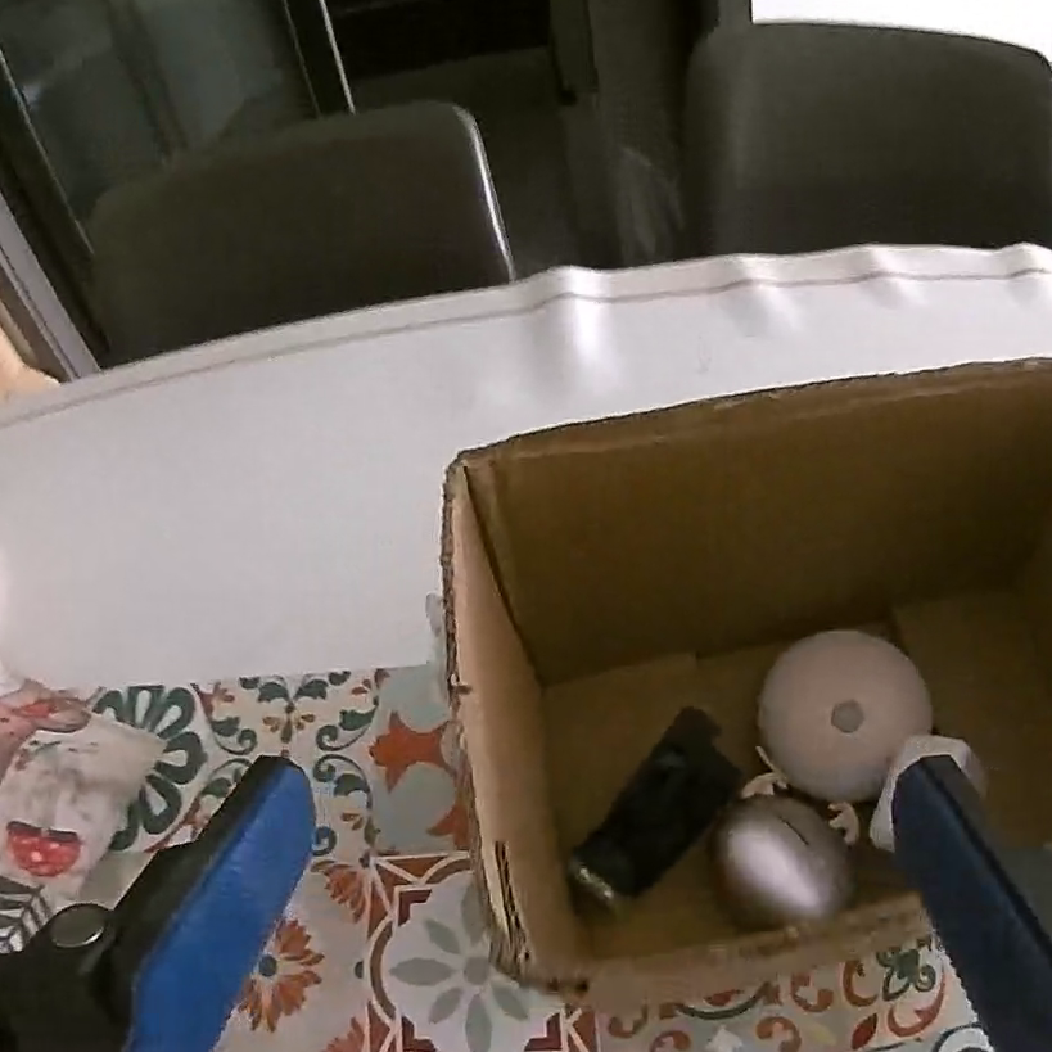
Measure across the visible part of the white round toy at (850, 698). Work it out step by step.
True size ≈ 6.8 cm
Endpoints: (784, 779), (895, 645)
Size in pixels = √((895 − 784)² + (779 − 645)²) = 174 px
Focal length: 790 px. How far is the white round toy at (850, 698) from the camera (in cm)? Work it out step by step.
Depth = focal length × true size / size in pixels = 790 × 6.8 / 174 = 30.9 cm
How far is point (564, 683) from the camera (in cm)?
33.7
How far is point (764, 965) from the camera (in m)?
0.146
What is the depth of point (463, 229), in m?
0.550
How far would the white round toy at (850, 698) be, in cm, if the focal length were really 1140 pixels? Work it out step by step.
Depth = focal length × true size / size in pixels = 1140 × 6.8 / 174 = 44.6 cm
